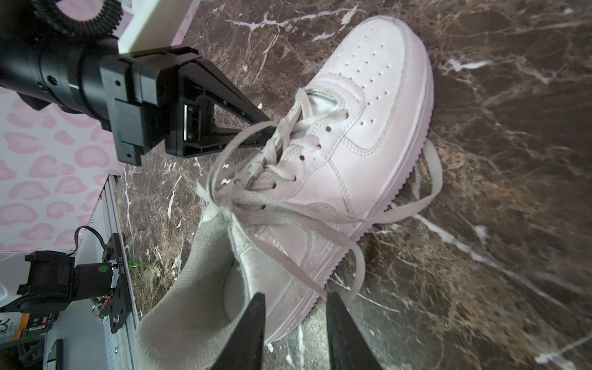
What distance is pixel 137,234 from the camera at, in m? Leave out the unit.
0.440
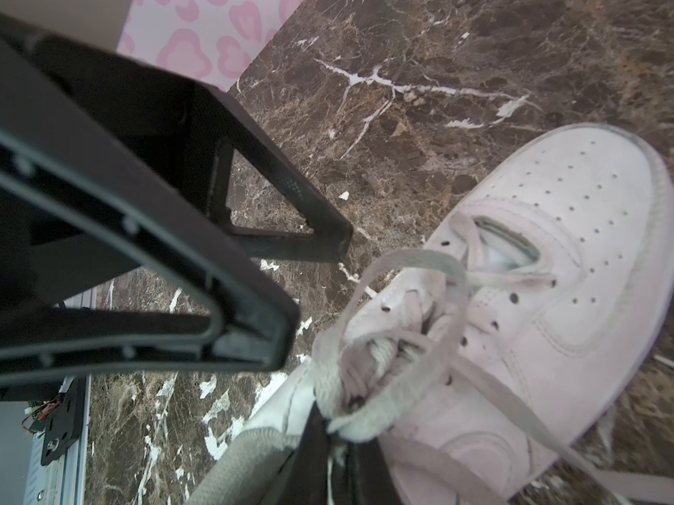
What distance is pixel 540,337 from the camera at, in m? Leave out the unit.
0.105
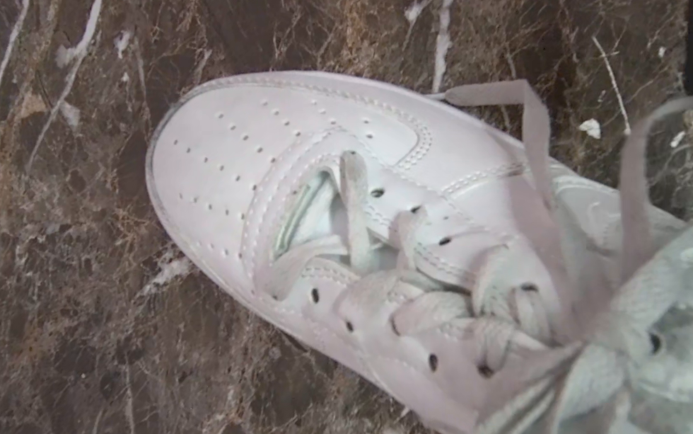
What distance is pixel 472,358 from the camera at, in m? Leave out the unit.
0.099
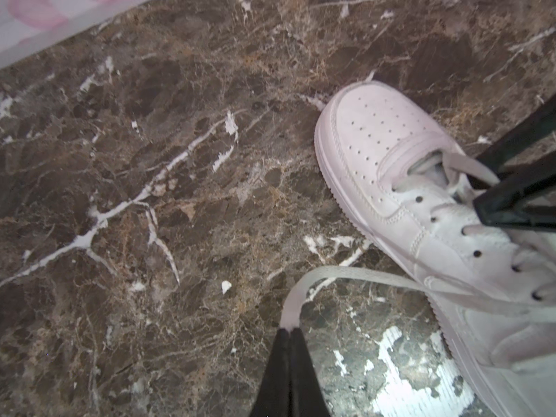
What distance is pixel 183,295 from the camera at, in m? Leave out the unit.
0.217
